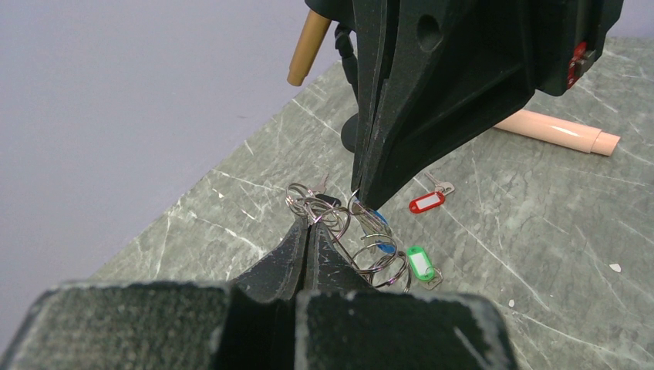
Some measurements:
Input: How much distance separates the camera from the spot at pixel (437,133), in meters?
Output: 0.137 m.
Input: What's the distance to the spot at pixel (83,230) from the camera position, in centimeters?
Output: 56.9 cm.
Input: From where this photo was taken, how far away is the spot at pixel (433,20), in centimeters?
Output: 9.0 cm.
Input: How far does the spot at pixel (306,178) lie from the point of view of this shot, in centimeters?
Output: 57.3 cm.
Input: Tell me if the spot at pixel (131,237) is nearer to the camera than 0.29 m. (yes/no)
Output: No.
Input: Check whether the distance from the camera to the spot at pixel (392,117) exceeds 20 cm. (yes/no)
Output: No.
